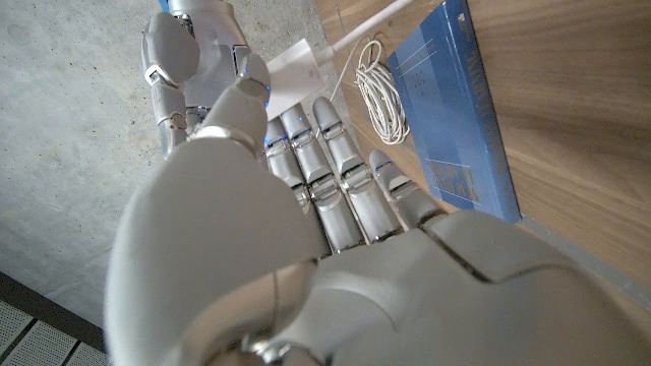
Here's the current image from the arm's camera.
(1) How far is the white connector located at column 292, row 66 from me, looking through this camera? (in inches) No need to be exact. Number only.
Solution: 5
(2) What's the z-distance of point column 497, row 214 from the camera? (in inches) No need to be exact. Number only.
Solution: 11
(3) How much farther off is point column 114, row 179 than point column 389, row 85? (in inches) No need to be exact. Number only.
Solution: 16
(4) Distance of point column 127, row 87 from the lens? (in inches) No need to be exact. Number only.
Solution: 28
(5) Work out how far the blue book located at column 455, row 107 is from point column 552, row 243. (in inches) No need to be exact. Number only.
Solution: 7
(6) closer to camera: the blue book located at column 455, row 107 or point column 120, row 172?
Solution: blue book located at column 455, row 107
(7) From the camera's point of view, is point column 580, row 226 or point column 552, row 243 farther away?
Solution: point column 552, row 243
